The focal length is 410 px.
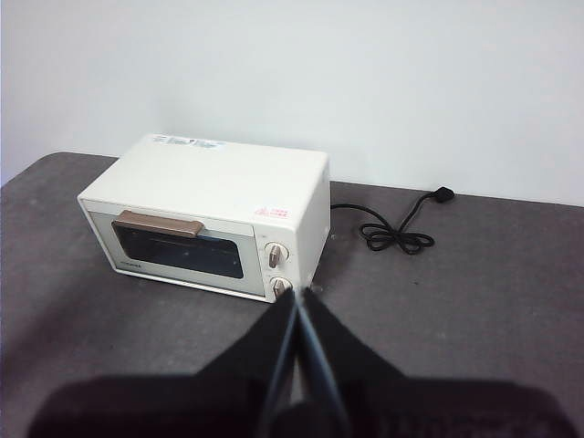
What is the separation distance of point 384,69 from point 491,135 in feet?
0.828

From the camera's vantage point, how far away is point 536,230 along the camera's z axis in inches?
32.59

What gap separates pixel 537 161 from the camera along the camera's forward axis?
0.837m

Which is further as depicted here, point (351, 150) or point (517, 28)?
point (351, 150)

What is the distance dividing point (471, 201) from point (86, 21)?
90.8cm

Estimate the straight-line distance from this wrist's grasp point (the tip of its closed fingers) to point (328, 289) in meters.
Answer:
0.612

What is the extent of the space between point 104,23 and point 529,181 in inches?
37.34

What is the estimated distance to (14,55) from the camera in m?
0.962

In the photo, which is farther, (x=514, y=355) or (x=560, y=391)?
(x=514, y=355)

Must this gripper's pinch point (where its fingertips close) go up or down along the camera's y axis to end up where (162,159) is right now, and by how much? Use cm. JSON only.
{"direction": "up", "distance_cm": 12.5}

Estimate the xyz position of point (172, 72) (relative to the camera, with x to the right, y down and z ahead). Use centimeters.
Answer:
(-27.7, -31.6, 89.9)

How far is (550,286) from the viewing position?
2.355 ft

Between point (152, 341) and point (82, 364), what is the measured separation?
0.106 metres

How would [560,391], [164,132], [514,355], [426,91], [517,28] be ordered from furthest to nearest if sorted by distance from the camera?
[164,132], [426,91], [517,28], [514,355], [560,391]

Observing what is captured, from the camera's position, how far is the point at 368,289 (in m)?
0.731

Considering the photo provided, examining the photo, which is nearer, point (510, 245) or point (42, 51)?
point (510, 245)

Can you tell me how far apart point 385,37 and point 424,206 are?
0.358 meters

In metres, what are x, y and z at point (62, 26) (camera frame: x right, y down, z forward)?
(-0.510, -0.413, 0.887)

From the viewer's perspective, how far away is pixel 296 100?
87.3 cm

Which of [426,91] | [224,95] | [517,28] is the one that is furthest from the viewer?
[224,95]

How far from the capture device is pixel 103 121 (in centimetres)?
103.1

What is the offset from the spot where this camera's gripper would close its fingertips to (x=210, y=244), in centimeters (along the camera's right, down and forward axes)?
(-13.5, 1.4, 49.2)

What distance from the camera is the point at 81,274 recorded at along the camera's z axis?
2.564 ft

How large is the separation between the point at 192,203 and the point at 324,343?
0.539 metres

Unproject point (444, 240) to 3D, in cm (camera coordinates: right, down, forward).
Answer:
(28.8, 4.5, 81.6)

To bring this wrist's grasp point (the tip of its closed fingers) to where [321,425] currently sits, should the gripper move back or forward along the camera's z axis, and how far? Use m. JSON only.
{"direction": "back", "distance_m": 0.045}

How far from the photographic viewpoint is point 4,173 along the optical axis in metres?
1.240
